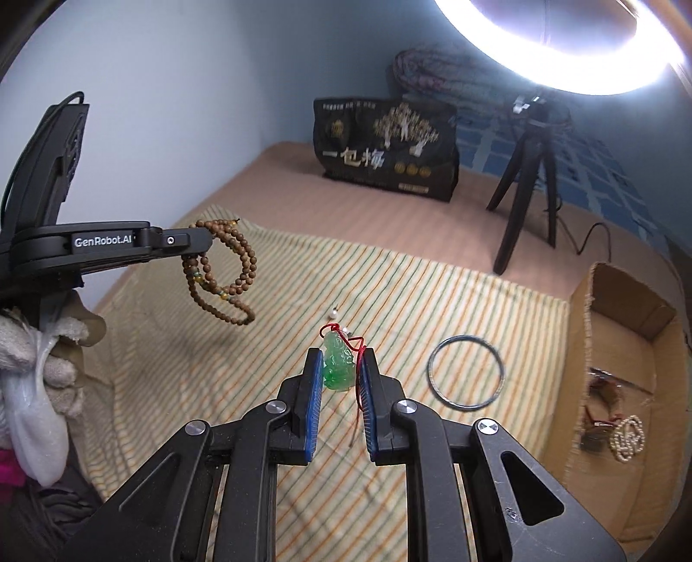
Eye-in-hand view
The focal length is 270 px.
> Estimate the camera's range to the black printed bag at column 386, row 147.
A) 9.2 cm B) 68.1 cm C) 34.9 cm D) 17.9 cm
C) 34.9 cm
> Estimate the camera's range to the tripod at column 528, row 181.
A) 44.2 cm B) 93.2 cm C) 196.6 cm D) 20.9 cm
D) 20.9 cm
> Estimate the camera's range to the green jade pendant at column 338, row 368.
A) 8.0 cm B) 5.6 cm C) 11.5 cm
C) 11.5 cm
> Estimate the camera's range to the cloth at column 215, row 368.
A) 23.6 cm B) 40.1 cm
A) 23.6 cm
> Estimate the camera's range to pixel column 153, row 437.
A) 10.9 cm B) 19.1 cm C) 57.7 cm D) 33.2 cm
B) 19.1 cm
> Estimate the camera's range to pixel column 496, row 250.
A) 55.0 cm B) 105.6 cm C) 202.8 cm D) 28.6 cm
D) 28.6 cm
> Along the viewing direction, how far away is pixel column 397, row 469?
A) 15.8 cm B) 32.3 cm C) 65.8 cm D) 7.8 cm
A) 15.8 cm
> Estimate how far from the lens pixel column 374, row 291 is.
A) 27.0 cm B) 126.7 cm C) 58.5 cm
A) 27.0 cm
